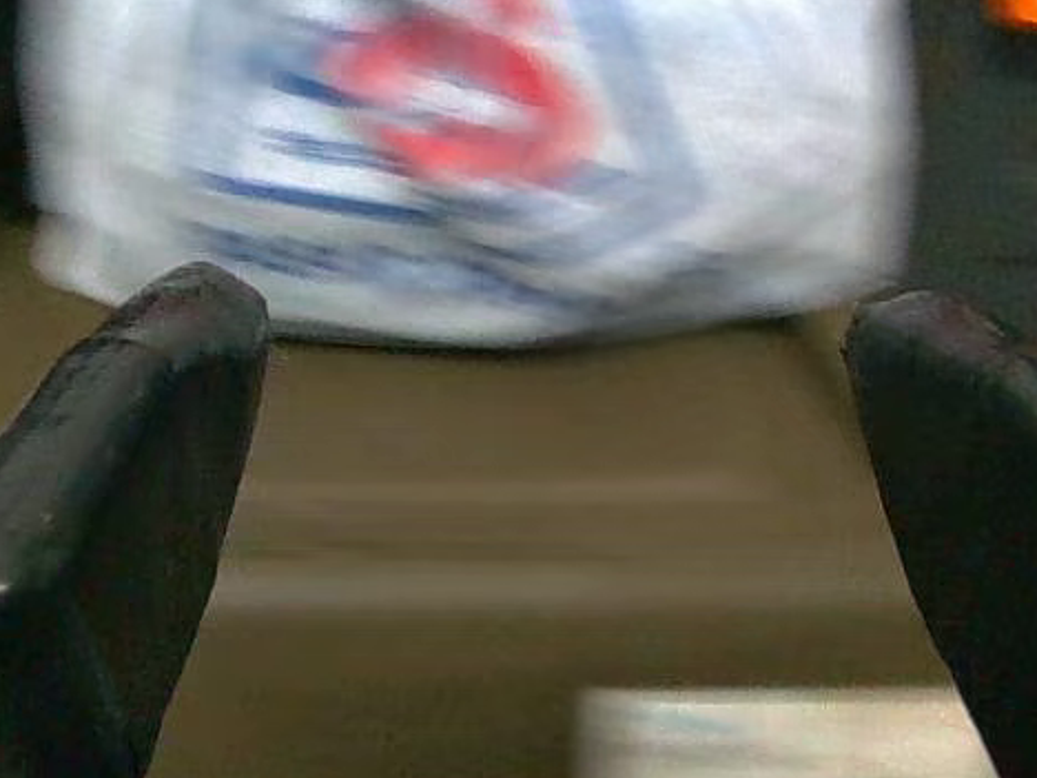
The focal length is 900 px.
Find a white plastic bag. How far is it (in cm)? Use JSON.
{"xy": [475, 49], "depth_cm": 26.8}
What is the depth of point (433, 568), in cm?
22.4
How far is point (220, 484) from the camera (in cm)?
8.5
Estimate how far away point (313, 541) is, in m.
0.233
